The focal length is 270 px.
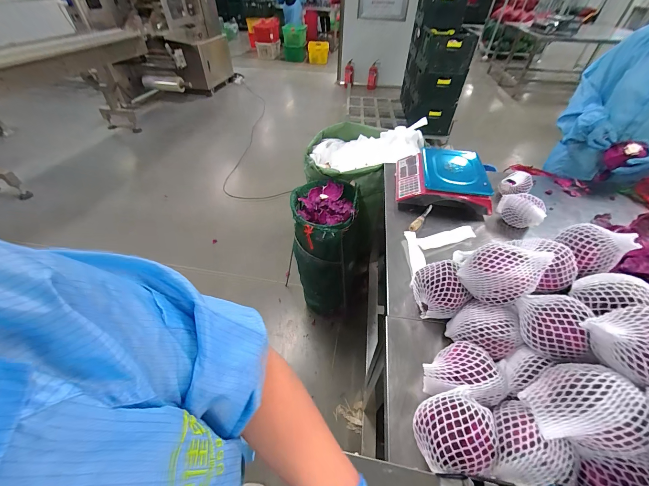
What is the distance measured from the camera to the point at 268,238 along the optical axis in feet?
6.465

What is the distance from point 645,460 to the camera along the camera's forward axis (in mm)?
395

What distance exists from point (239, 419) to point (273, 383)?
46 mm

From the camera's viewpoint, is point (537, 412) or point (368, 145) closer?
point (537, 412)

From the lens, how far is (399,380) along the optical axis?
0.590 metres

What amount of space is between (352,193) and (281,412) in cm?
112.1

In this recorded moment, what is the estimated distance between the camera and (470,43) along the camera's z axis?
2218 millimetres

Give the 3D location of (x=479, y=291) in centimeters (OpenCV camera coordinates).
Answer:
(32.3, 10.2, 57.0)

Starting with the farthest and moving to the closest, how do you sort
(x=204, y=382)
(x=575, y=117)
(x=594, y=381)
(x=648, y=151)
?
(x=575, y=117)
(x=648, y=151)
(x=594, y=381)
(x=204, y=382)

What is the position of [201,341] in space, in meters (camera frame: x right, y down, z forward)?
(-0.108, 0.086, 0.239)

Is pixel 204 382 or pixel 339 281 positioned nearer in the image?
pixel 204 382

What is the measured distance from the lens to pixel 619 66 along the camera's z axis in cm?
110.7

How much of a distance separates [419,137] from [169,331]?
1.385 meters

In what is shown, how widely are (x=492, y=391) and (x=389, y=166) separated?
96.8 cm

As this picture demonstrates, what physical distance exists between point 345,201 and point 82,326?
3.864 feet

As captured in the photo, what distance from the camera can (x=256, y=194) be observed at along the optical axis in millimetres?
2328

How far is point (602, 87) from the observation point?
1158mm

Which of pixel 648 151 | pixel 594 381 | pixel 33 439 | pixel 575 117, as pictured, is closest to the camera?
pixel 33 439

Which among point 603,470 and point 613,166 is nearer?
point 603,470

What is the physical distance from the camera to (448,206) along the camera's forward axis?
97.2 cm

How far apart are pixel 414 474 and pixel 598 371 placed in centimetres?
31.5

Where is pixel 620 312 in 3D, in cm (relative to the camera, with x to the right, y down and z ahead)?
(47.1, 11.2, 43.4)

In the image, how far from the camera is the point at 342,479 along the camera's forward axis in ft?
0.937
